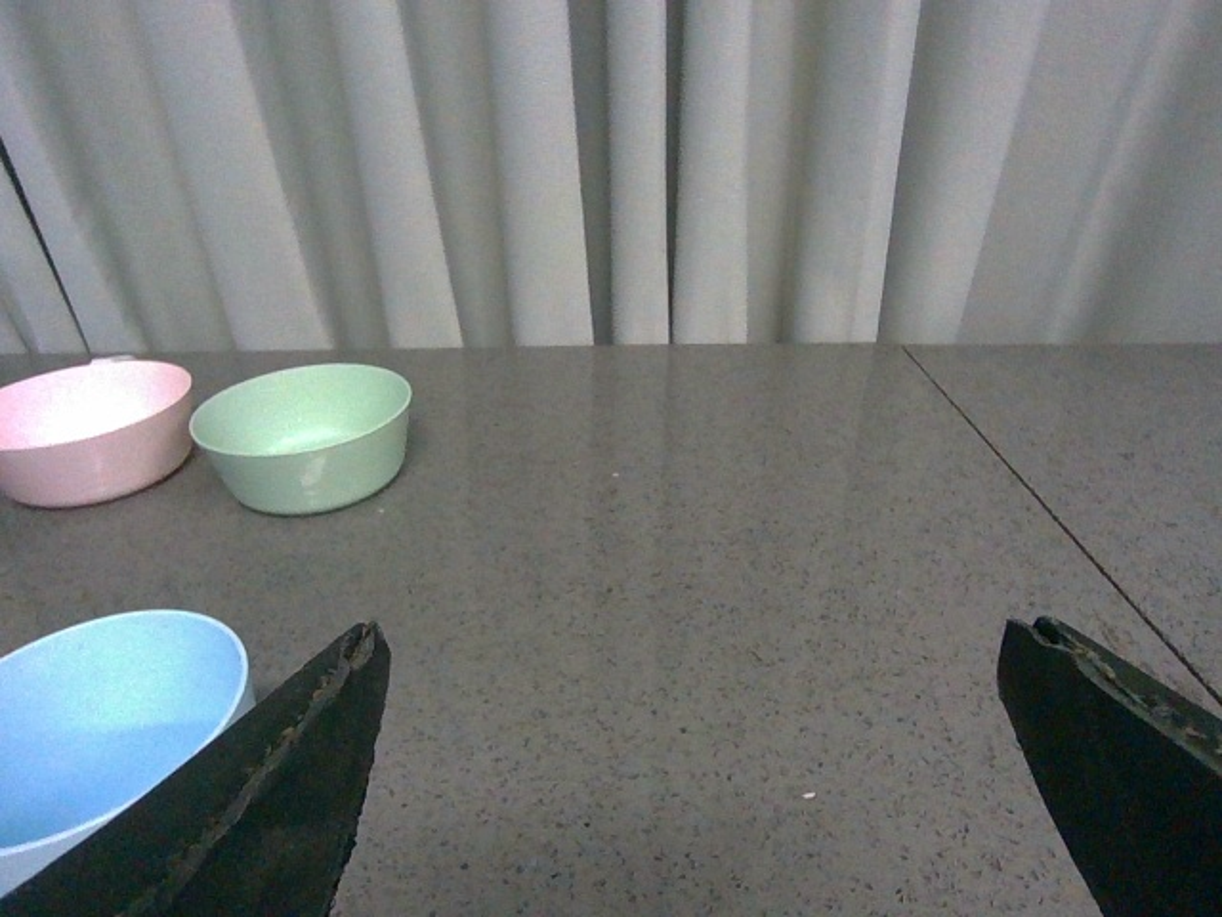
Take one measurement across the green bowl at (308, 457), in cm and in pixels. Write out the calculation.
True size ≈ 10.0 cm
Opposite edges: (210, 456), (407, 423)
Size in pixels = √((407 - 210)² + (456 - 423)²) = 200 px
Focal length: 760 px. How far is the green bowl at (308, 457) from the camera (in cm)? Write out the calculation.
Distance = focal length · true size / size in pixels = 760 · 10.0 / 200 = 38.0 cm
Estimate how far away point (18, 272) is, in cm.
60.0
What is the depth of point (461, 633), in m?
0.33
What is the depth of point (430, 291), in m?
0.61
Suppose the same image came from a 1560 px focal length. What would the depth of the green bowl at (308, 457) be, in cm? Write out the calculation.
Distance = focal length · true size / size in pixels = 1560 · 10.0 / 200 = 78.0 cm
